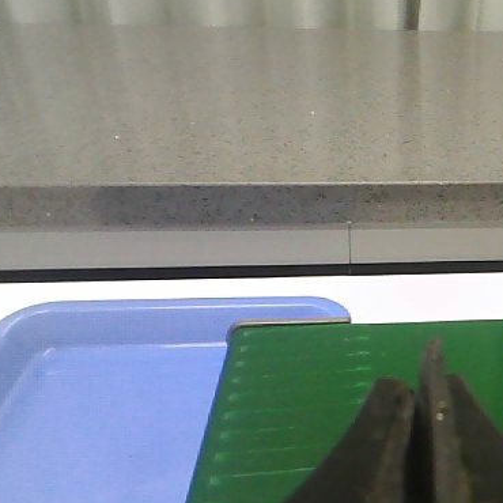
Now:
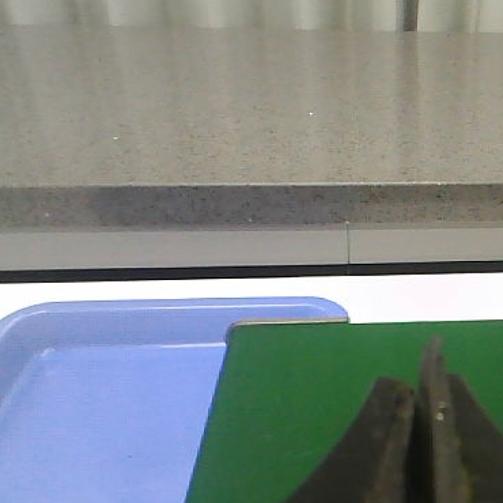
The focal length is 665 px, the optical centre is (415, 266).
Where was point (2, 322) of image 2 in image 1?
[2, 323]
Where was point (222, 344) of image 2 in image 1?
[223, 344]
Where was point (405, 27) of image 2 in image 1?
[407, 26]
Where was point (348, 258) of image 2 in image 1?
[349, 258]
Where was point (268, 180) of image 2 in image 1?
[269, 179]
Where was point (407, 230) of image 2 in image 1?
[408, 229]
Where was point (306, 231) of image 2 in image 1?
[307, 231]
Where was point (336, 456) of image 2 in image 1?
on the gripper
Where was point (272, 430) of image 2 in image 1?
[273, 430]
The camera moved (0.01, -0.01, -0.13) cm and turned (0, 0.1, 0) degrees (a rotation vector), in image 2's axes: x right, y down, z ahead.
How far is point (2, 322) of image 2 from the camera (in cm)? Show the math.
Same point in image 1: (2, 323)
Lens distortion: small
With the camera's turn undone = (2, 323) rotated by (0, -0.1, 0) degrees = (0, 323)
Disparity in x = 0 − 2 = -2 px, too small to triangulate
Depth by eye ≈ 49.5 cm
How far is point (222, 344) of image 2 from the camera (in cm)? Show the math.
Same point in image 1: (223, 344)
Lens distortion: small
With the camera's turn undone = (223, 344) rotated by (0, -0.1, 0) degrees = (222, 344)
Disparity in x = 222 − 222 = 0 px, too small to triangulate
Depth by eye ≈ 52.4 cm
